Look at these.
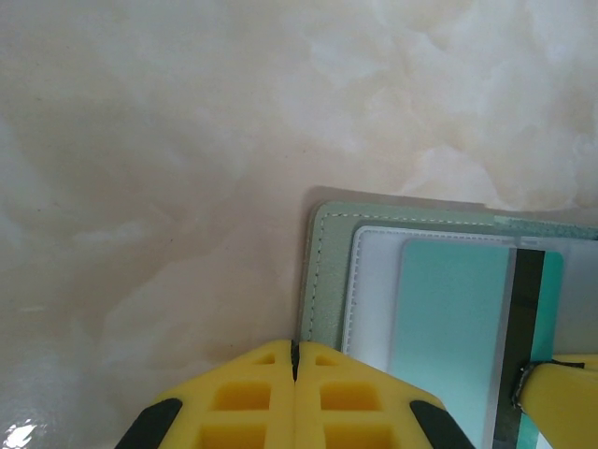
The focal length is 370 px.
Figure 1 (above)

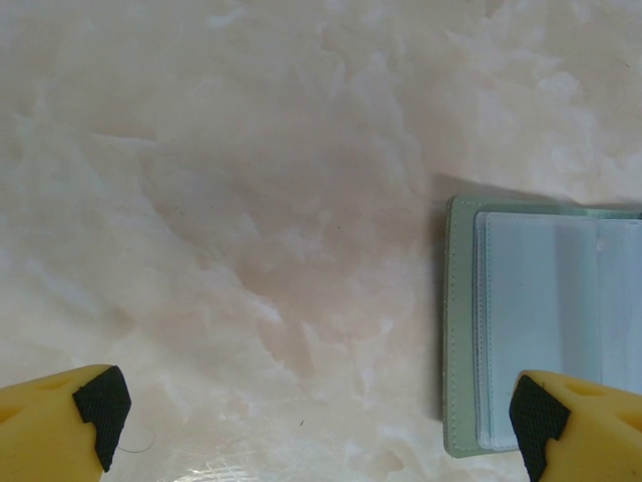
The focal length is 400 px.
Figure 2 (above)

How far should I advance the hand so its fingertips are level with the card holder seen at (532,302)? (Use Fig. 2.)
Roughly 2.6 inches.
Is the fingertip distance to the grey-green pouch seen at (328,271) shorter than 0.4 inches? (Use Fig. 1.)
No.
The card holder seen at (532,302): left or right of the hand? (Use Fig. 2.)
Right.
